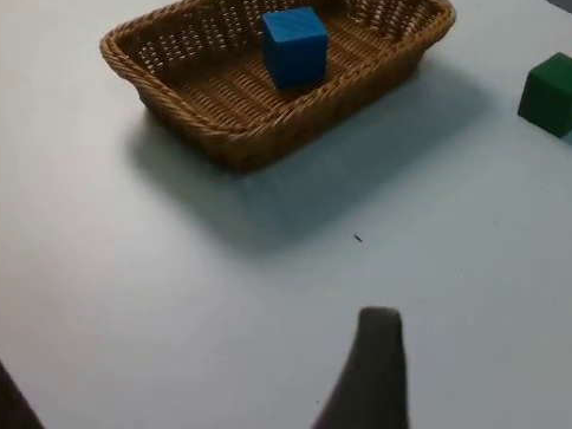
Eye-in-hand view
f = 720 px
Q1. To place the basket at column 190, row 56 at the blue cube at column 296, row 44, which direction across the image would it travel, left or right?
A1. Right

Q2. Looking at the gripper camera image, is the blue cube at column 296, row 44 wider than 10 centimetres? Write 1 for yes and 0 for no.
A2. 0

